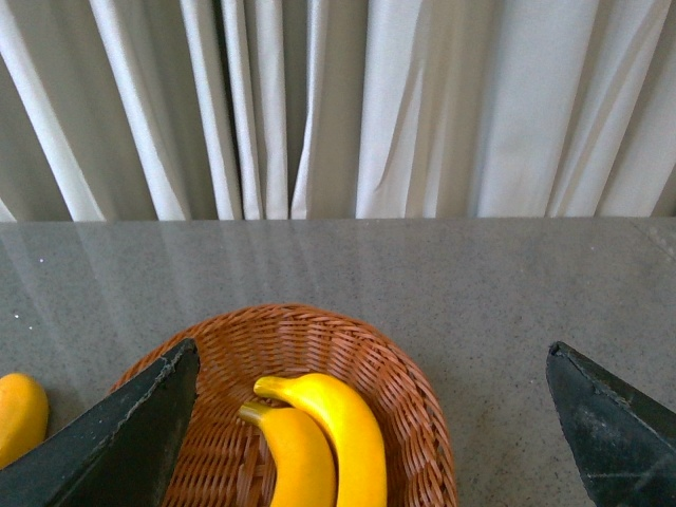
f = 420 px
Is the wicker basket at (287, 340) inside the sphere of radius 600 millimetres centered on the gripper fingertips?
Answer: Yep.
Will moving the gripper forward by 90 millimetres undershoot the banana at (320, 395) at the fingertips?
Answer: Yep.
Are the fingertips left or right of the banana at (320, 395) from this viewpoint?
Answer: right
